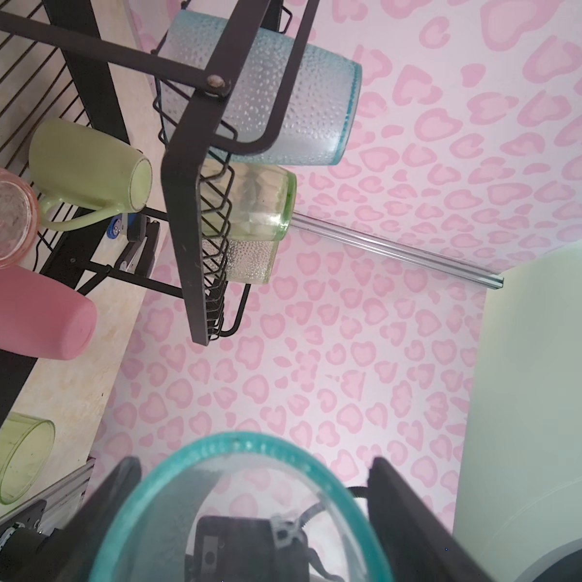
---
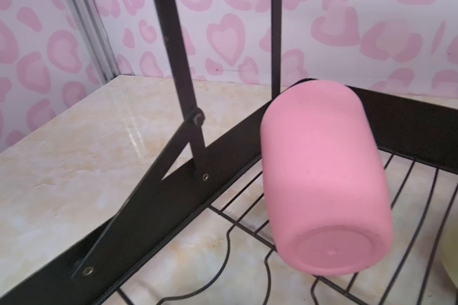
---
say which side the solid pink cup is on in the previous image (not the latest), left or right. Left.
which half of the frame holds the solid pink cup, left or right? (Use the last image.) Right.
